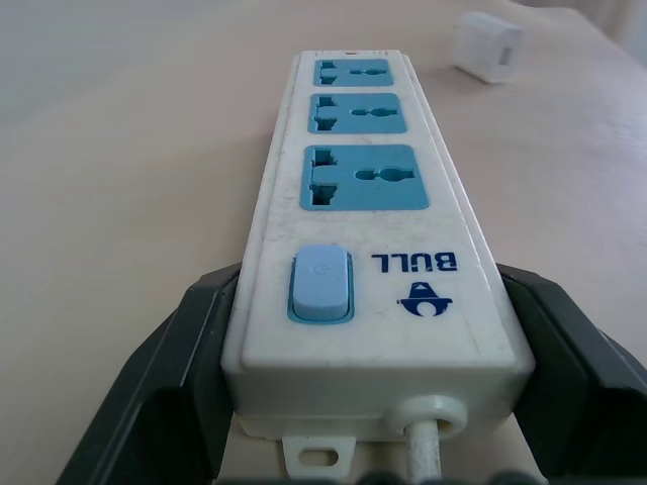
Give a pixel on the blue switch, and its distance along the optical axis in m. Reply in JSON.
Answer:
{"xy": [320, 283], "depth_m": 0.077}

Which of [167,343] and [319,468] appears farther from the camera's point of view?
[319,468]

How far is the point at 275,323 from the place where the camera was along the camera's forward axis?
7.3cm

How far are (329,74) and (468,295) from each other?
12.6 centimetres

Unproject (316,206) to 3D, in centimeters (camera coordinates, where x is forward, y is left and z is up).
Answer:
(10.1, 0.2, 0.9)

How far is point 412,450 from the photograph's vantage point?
0.075 m

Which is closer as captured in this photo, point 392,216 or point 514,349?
point 514,349

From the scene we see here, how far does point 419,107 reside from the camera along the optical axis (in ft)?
0.472

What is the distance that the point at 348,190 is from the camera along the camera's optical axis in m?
0.105

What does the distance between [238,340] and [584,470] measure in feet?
0.203

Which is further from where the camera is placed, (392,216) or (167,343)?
(392,216)

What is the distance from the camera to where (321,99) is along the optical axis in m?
0.152

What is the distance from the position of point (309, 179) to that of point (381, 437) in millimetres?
66

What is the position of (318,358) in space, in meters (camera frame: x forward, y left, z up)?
(0.068, 0.001, -0.020)

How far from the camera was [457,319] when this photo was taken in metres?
0.074

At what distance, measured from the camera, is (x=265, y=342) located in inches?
2.77

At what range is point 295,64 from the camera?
18.4 centimetres

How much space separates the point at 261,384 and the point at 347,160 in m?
0.069
